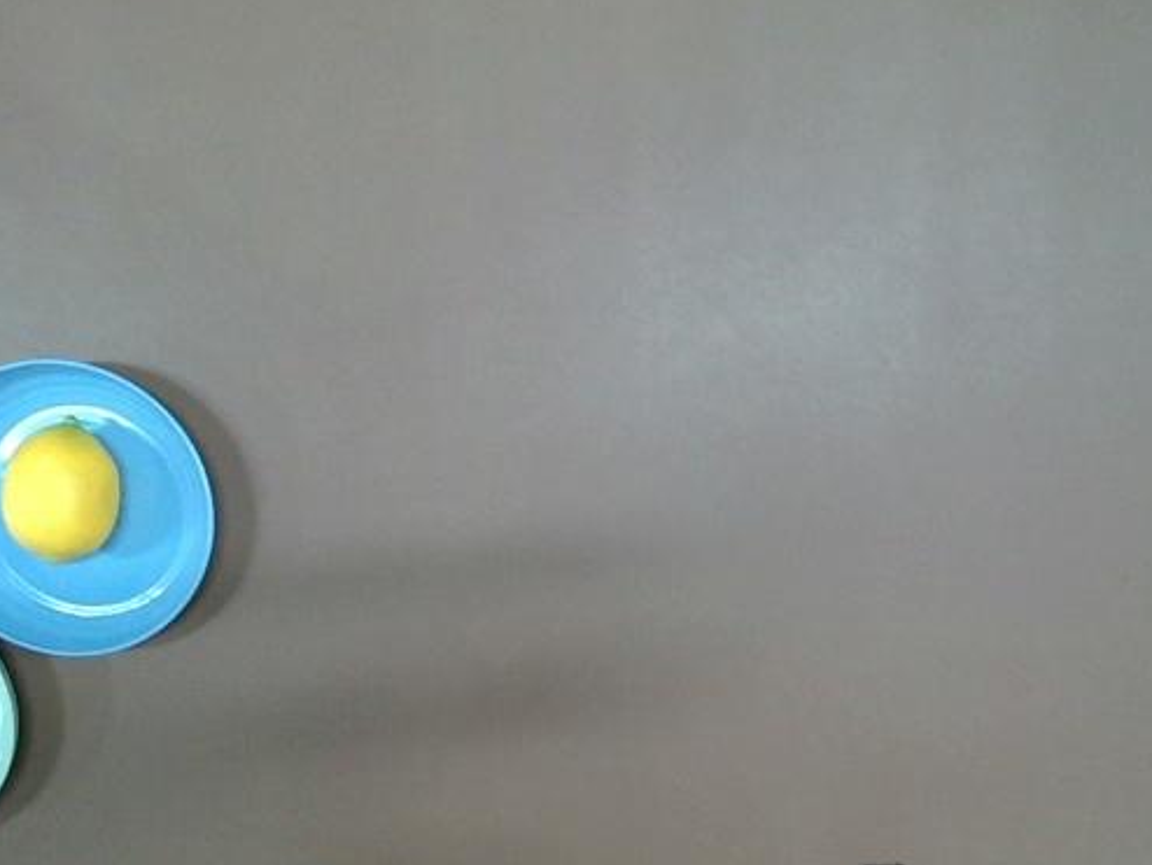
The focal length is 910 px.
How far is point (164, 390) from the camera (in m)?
0.603
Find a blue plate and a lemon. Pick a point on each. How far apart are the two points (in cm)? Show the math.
Blue plate: at (152, 577), depth ≈ 61.0 cm
Lemon: at (61, 493), depth ≈ 55.6 cm
Offset in the image plane ≈ 6.0 cm
Depth offset = 61.0 − 55.6 = 5.4 cm
Total distance = √(offset in the image plane² + depth offset²) = √(6.0² + 5.4²) = 8.1 cm
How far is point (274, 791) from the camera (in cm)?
64.5
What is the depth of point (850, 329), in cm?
60.0
